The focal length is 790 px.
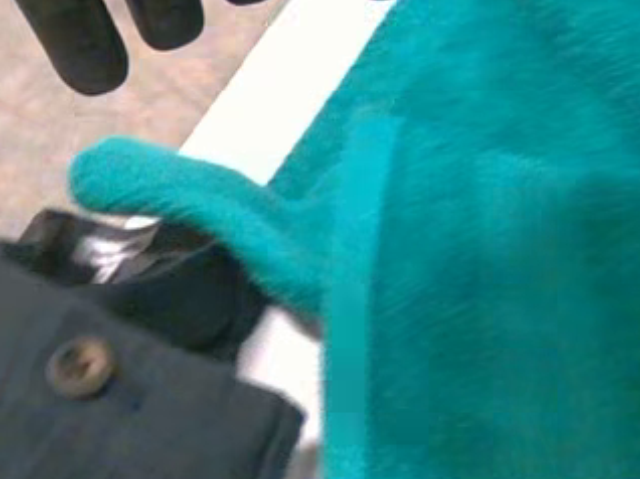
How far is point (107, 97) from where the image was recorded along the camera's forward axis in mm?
687

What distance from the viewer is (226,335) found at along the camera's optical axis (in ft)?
1.151

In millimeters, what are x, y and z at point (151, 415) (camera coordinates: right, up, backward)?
(-48, -51, -235)

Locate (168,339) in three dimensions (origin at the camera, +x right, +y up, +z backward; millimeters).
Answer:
(-60, -39, -324)

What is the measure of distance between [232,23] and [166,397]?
0.550 metres

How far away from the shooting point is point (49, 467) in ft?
0.750

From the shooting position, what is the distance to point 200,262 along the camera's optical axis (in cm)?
32.7

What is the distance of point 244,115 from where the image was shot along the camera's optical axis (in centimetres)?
61.1

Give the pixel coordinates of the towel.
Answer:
[586,310]

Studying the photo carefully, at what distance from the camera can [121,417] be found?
23.4cm

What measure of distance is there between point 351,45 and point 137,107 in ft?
0.862

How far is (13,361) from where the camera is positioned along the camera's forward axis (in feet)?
0.792

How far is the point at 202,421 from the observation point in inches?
9.33
